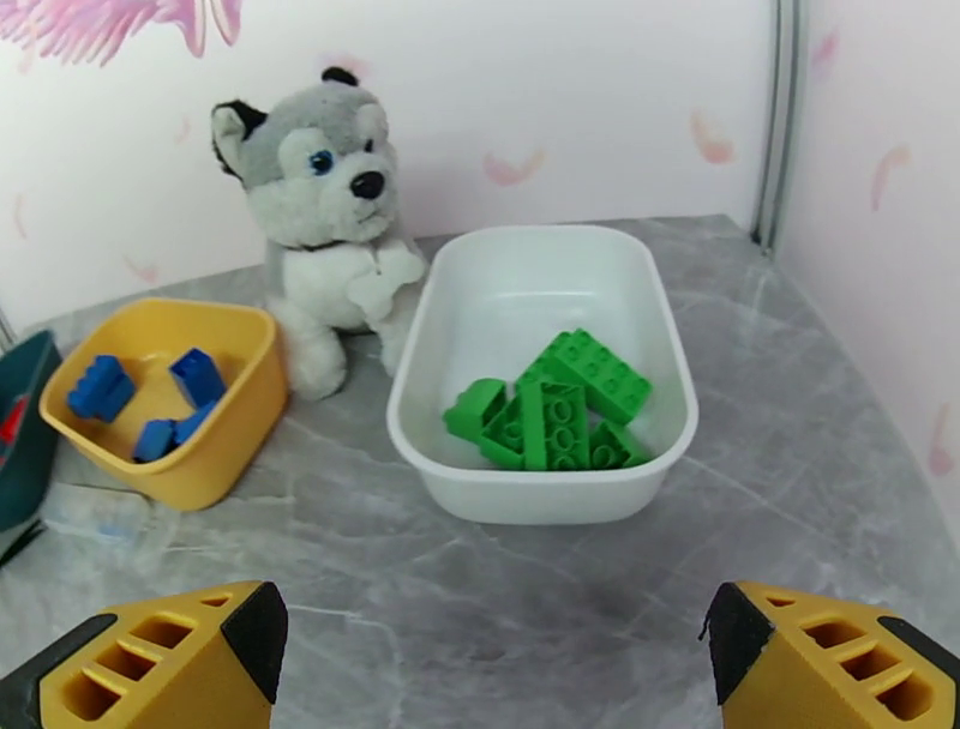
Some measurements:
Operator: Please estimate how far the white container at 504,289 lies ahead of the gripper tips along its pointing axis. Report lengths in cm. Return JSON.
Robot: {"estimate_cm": 35.3}
